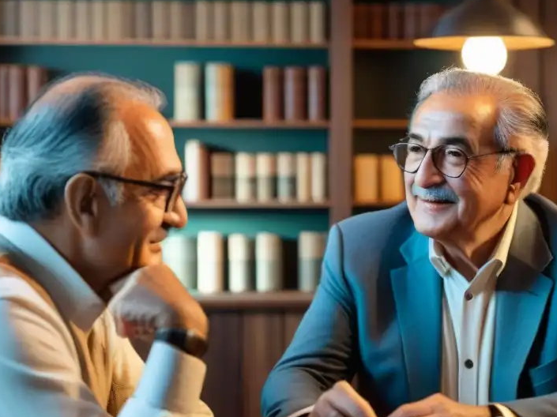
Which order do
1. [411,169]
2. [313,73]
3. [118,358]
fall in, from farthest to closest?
1. [313,73]
2. [411,169]
3. [118,358]

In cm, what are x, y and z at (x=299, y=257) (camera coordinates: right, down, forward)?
(9, 22, 505)

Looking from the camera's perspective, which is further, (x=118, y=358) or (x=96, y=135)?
(x=118, y=358)

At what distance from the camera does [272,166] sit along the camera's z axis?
4.98m

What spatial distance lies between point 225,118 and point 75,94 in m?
3.39

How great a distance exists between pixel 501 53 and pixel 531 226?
6.35 feet

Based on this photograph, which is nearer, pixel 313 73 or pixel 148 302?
pixel 148 302

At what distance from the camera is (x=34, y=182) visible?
5.16 feet

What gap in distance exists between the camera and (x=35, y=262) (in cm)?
158

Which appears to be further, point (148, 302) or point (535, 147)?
point (535, 147)

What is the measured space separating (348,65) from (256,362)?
52.3 inches

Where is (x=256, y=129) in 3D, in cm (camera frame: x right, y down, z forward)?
(-10, -36, 524)

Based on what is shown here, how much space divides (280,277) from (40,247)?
11.3 ft

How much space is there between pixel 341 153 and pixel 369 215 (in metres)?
2.47

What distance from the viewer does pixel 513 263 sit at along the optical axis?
2269 millimetres

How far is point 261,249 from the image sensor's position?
495 centimetres

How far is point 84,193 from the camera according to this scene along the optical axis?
1.56 m

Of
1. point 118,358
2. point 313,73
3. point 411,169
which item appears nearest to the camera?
point 118,358

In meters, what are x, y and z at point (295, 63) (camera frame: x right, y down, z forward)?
(0.08, -0.67, 5.26)

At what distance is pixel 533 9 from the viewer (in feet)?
17.1

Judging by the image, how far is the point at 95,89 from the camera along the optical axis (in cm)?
158

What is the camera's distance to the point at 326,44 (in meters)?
4.96

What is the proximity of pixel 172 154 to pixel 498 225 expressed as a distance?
3.00 ft
